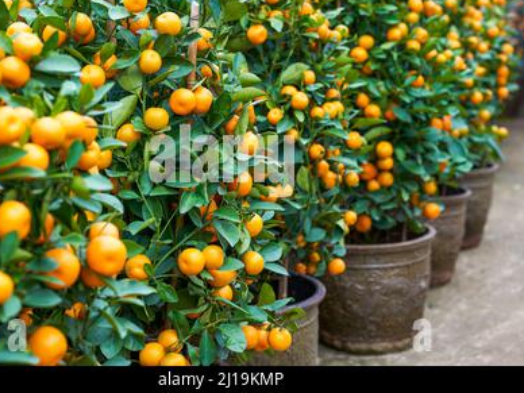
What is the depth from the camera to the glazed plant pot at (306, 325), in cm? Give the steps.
Edge pixels: (292, 273), (291, 365)
Actual size across the view ≈ 30.1 cm
Size in pixels = √((292 − 291)² + (365 − 273)²) = 92 px
Focal length ≈ 770 px
Distance = focal length × actual size / size in pixels = 770 × 30.1 / 92 = 251.9 cm
